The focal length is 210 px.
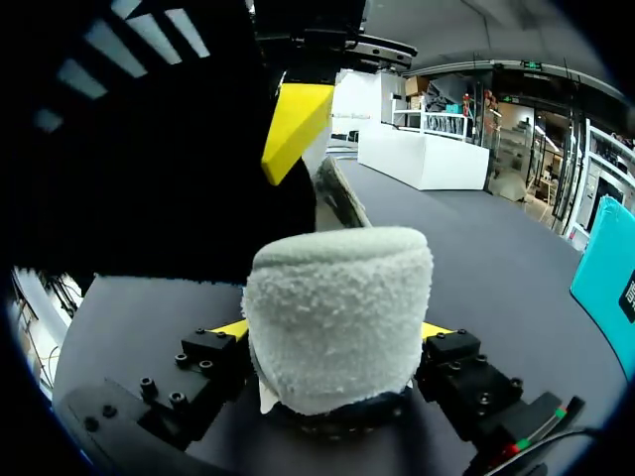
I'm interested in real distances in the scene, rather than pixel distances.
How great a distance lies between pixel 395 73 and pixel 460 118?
8.459 ft

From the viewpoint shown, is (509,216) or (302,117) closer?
(302,117)

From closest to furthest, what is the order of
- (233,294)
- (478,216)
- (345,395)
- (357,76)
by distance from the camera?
(345,395)
(233,294)
(478,216)
(357,76)

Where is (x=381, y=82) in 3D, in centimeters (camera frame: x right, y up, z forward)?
(117.5, 384.5, 377.4)

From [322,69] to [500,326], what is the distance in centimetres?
22.9

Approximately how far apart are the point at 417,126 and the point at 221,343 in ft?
16.296

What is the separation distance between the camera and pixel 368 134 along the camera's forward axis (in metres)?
0.643

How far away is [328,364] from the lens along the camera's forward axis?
5.1 centimetres

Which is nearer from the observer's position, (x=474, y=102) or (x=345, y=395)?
(x=345, y=395)

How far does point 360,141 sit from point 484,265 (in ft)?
2.119

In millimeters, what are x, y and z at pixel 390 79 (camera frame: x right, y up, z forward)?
(1417, 3999, 3764)

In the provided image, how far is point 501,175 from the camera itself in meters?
3.308

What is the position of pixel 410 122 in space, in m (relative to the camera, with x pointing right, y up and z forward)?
(1.808, 2.818, 3.996)

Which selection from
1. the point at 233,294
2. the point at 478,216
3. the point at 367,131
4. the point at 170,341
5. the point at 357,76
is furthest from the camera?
the point at 357,76

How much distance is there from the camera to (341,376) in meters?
0.051

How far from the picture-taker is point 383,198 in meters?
0.405

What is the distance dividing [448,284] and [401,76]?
5.736m

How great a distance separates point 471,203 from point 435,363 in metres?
0.488

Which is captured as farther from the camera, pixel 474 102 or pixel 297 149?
pixel 474 102

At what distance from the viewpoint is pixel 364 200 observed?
0.392m

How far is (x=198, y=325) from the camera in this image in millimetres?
142

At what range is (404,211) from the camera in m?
0.352

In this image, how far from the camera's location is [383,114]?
4156mm
